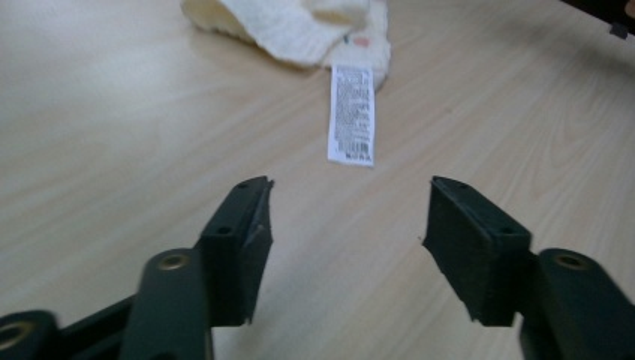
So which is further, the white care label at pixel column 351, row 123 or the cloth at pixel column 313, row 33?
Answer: cloth
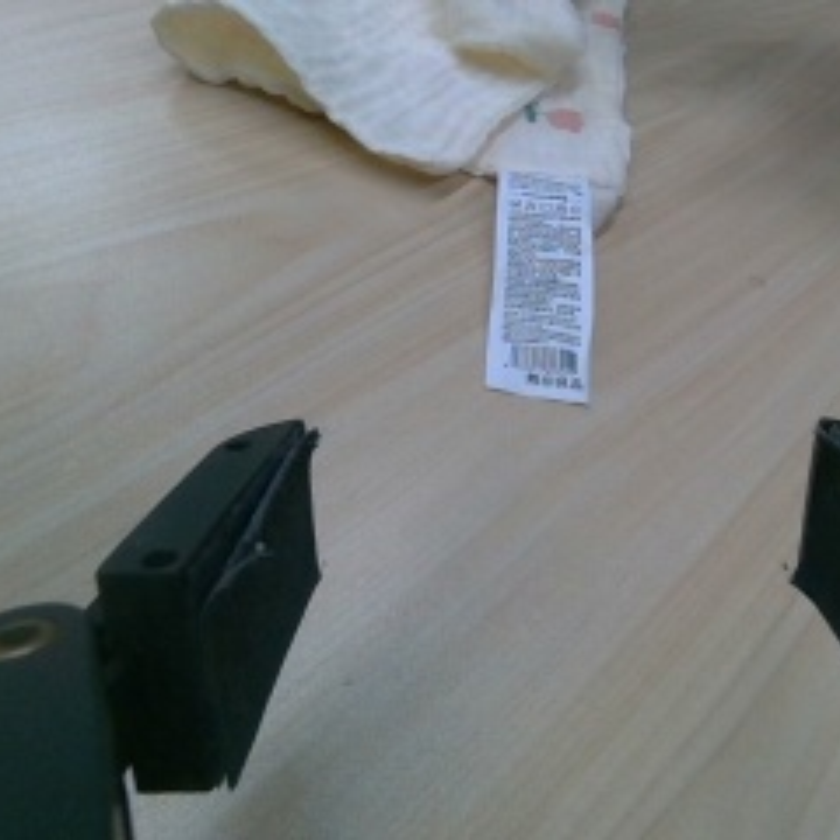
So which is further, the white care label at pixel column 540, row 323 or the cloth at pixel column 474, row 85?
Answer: cloth
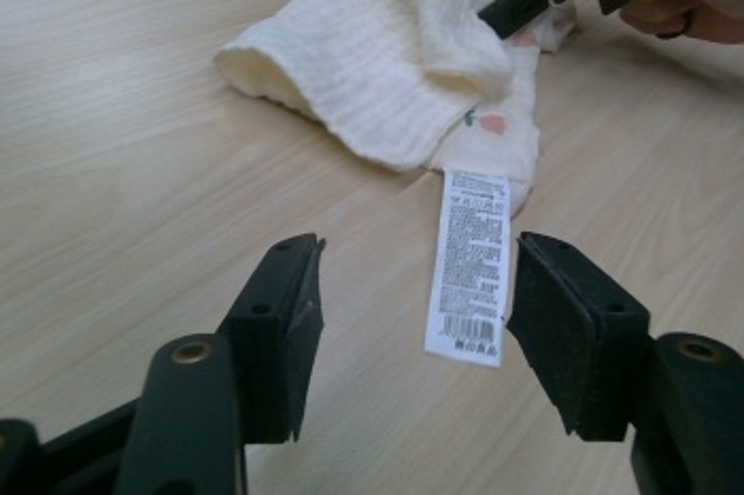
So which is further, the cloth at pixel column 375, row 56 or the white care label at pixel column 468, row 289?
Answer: cloth
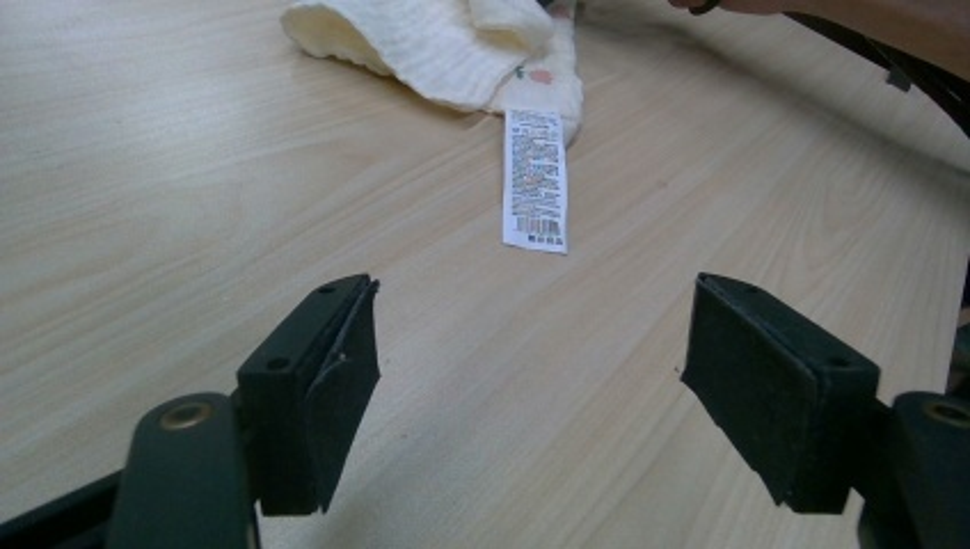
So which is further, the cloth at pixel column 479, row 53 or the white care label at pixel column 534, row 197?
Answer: cloth
